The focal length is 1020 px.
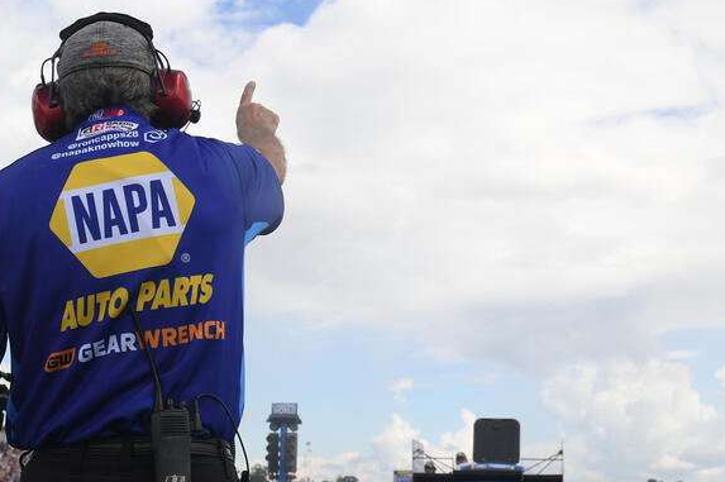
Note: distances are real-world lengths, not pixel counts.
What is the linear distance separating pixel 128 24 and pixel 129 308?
71 centimetres

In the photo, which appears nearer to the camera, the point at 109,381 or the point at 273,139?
the point at 109,381

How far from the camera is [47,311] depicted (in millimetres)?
1888

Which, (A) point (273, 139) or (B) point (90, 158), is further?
(A) point (273, 139)

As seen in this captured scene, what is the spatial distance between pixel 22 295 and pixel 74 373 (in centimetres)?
19

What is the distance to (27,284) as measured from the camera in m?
1.90

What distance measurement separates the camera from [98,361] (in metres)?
1.85

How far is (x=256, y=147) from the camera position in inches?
94.7

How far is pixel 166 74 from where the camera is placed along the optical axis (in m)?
2.24

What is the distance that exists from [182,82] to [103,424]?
2.66 ft

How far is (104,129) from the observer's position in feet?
6.67

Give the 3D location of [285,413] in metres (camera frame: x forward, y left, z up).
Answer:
(26.29, 2.01, -4.46)

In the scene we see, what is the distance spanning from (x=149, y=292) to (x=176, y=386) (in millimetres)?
181

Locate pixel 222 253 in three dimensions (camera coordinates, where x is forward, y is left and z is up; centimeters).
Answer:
(197, 27, -2)

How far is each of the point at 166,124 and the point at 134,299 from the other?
0.53 m

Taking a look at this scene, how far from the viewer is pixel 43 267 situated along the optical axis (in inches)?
74.2

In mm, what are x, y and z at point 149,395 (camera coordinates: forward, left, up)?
(1839, 387, -280)

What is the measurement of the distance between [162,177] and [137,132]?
0.13 metres

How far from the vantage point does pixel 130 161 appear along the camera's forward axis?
197 cm

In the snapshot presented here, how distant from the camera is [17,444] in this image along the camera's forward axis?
1873 millimetres

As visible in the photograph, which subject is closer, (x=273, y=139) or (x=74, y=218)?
(x=74, y=218)
